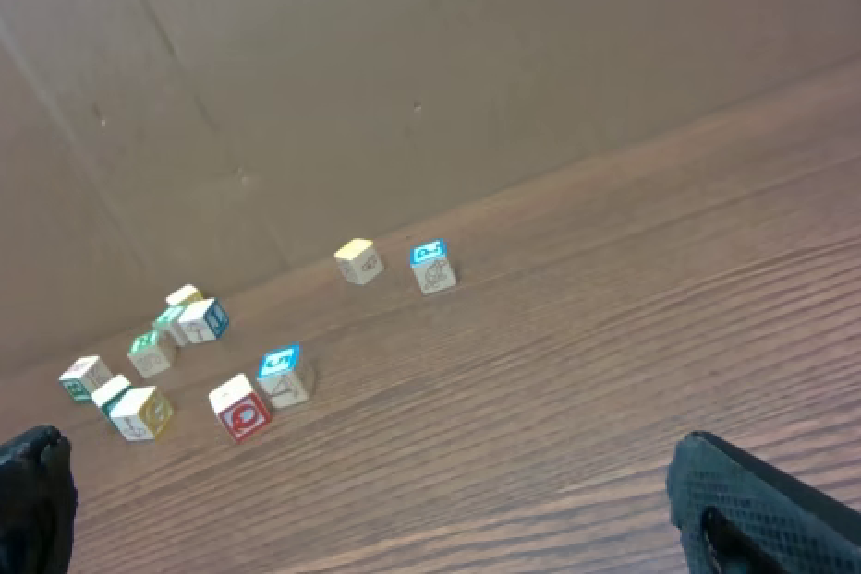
If the white cube seen at x=431, y=253 were picked up and set down at the cream cube seen at x=283, y=375, it would have traveled across the image to the left.
Toward the cream cube seen at x=283, y=375, the white cube seen at x=431, y=253 must move in the image in this vertical direction: down.
